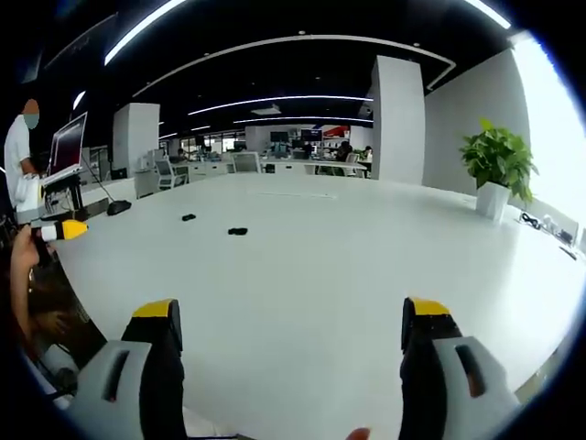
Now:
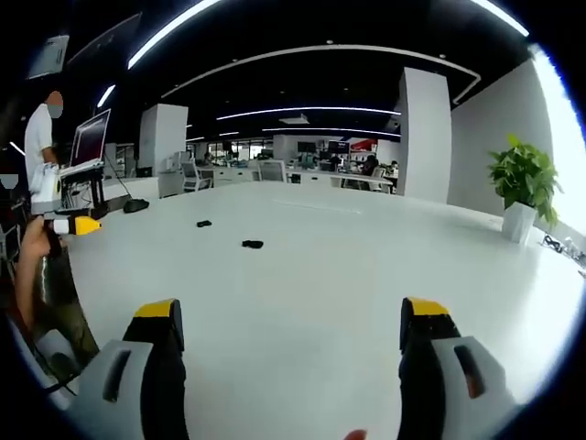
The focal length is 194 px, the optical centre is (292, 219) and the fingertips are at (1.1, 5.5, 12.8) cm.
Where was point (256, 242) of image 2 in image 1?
[241, 229]
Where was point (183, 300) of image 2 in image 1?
[180, 299]
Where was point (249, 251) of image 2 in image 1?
[236, 240]
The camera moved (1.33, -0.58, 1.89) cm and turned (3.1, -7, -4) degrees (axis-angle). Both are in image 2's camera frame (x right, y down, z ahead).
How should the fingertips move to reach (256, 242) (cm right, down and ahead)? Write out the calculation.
Same point in image 1: (241, 229)
Lens distortion: small
Without the rotation = (241, 229) rotated by (-3.1, 7, 4) degrees = (265, 236)
Shift in x = 265 - 256 = 9 px, too small to triangulate
Depth by eye: about 31.5 cm
Right of the camera: about -6.0 cm
Down from the camera: about 3.8 cm
Offset = (right, down, depth) - fingertips = (-6.0, 3.8, 31.5) - (1.1, 5.5, 12.8) = (-7.1, -1.7, 18.7) cm
Would closing now pinch that exact spot? no
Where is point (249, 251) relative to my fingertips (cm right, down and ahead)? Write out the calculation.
Same point in image 1: (236, 240)
Lens distortion: too large to triangulate
Depth by eye: about 28.8 cm
Right of the camera: about -6.6 cm
Down from the camera: about 4.9 cm
Offset = (right, down, depth) - fingertips = (-6.6, 4.9, 28.8) - (1.1, 5.5, 12.8) = (-7.7, -0.6, 16.0) cm
Would closing now pinch that exact spot? no
